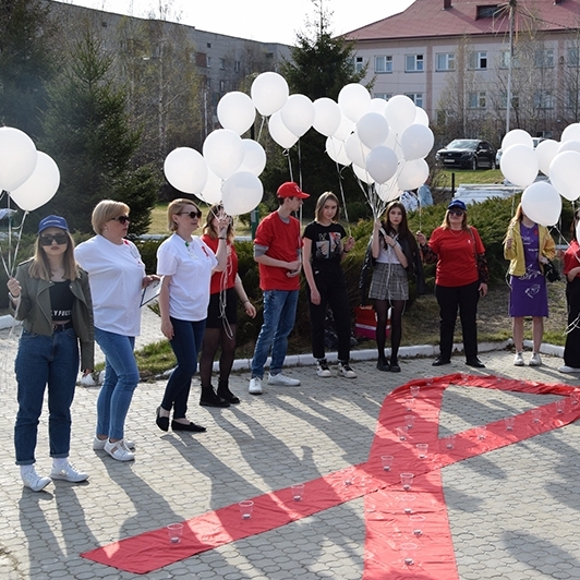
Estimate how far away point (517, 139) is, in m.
9.477
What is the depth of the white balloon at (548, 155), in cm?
903.1
